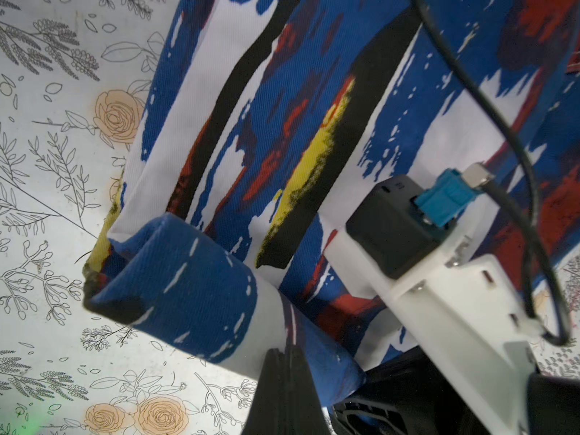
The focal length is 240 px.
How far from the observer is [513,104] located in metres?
0.149

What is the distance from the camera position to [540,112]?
153 mm

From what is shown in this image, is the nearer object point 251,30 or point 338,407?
point 251,30

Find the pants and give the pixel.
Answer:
(193,279)

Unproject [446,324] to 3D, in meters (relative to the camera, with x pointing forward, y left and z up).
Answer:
(0.099, -0.061, -0.040)

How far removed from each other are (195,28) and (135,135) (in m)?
0.062

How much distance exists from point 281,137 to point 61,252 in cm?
15.0

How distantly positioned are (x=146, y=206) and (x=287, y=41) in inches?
4.26

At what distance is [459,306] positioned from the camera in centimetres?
10.1

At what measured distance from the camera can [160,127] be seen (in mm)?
123

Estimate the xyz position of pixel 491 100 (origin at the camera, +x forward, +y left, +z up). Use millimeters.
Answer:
(147, -116, 63)

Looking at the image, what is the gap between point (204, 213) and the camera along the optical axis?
140 millimetres

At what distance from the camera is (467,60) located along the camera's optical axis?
14.0 cm

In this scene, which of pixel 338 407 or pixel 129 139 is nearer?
pixel 129 139

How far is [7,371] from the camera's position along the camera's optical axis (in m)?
0.160

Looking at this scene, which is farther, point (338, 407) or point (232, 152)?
point (338, 407)

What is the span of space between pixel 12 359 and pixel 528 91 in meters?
0.365

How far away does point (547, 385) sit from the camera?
9.5cm
